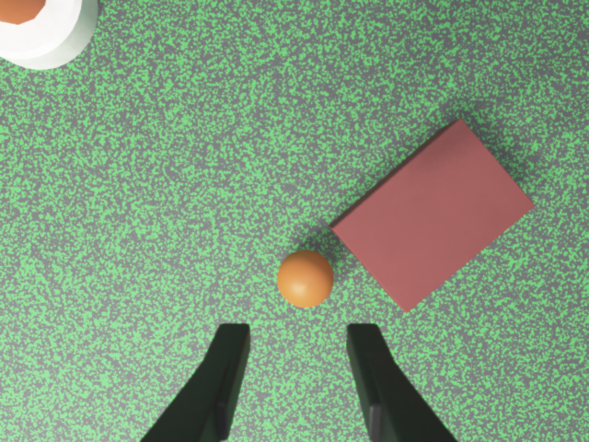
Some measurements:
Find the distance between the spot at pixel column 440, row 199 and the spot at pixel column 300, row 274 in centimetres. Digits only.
10.3
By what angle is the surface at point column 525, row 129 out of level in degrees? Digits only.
0
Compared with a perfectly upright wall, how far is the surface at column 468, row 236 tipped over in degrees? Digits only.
90
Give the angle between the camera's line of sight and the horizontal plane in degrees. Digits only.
87
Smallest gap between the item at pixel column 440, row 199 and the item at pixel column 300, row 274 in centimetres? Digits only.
1.7
